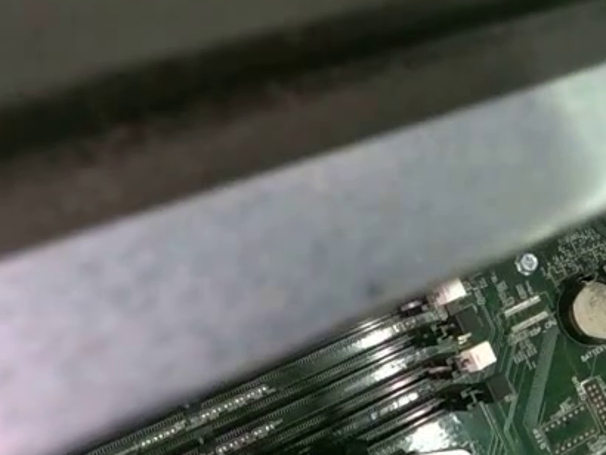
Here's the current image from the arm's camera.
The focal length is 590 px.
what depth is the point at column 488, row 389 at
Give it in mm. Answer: 163 millimetres.
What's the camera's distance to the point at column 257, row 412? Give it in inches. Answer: 6.4 inches.
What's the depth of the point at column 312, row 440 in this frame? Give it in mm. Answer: 163 millimetres.
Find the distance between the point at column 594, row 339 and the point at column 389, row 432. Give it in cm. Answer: 7.6 centimetres.
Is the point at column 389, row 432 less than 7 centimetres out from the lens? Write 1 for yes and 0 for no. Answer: 0
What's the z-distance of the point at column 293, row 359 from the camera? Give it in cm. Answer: 16.8 centimetres.
